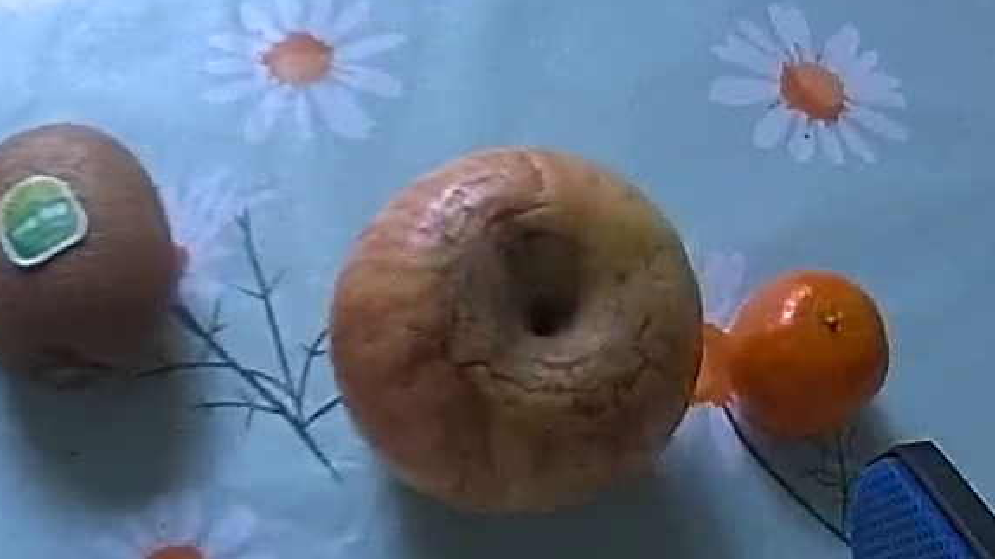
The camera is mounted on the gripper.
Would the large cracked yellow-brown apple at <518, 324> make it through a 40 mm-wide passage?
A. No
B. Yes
A
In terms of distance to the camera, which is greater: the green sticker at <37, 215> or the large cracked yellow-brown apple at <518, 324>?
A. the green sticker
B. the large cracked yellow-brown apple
A
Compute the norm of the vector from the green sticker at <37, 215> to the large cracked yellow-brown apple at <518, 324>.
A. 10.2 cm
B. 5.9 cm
A
